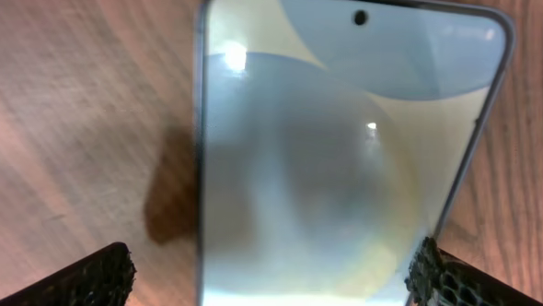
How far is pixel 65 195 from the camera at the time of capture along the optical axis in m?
0.101

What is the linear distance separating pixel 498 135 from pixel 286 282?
0.272 ft

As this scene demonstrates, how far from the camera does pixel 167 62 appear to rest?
84 mm

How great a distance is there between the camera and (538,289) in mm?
114

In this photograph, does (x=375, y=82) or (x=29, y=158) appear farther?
(x=29, y=158)

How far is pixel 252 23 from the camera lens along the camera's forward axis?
0.072m

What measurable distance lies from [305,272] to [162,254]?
0.052 meters

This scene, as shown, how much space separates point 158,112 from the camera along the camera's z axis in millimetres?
90

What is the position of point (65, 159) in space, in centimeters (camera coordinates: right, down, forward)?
(-6.6, 0.2, 9.6)

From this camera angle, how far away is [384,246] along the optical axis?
0.095 metres

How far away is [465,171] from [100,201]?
0.397ft

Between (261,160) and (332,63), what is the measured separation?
0.033m

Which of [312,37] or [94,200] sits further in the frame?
[94,200]

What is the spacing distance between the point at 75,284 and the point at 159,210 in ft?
0.113

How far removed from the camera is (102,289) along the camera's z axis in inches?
3.22

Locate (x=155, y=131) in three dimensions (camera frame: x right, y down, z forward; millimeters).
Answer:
(-35, -7, 92)

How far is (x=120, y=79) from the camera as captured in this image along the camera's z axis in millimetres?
86

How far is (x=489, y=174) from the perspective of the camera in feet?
0.313

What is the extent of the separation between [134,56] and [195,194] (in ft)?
0.149

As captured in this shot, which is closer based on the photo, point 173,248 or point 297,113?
point 297,113

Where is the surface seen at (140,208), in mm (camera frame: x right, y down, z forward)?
(-45, 19, 102)
